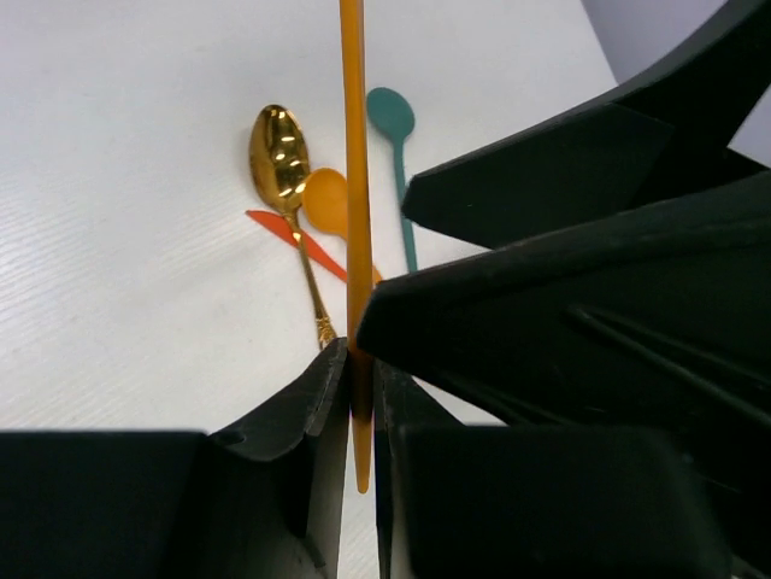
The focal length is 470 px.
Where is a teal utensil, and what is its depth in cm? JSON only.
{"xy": [392, 115], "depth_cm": 35.5}
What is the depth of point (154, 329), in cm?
27.2
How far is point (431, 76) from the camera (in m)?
0.389
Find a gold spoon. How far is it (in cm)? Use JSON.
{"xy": [280, 163], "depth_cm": 29.4}
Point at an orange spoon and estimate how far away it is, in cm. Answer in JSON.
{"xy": [325, 193], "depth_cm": 31.9}
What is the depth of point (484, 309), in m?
0.075
